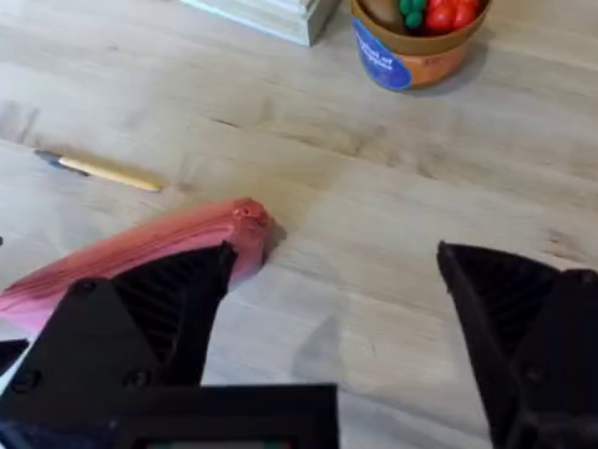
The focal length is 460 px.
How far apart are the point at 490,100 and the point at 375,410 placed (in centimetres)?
34.5

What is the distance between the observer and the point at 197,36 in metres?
0.55

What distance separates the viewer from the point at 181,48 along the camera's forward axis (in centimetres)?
54.7

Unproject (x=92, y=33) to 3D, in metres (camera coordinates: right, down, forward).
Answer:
(-0.248, -0.232, 0.567)

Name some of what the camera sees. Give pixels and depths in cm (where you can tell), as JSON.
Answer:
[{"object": "pen", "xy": [102, 171], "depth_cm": 49.7}, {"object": "bag", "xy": [140, 256]}]

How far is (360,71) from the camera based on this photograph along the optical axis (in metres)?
0.52

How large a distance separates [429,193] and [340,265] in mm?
117

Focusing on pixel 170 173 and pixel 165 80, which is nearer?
pixel 170 173

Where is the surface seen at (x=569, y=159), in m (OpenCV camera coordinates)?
(0.283, -0.068, 0.456)

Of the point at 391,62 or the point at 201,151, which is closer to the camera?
the point at 391,62

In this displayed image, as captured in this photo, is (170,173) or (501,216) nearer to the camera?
(501,216)

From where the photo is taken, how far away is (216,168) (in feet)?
1.61

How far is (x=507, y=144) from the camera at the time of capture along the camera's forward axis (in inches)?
18.46

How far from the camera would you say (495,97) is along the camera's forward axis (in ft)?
1.60

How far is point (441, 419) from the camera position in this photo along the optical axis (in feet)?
1.29

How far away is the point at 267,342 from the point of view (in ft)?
1.41

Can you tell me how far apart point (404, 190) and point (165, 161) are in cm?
25.6

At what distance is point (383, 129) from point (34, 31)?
44.1 cm
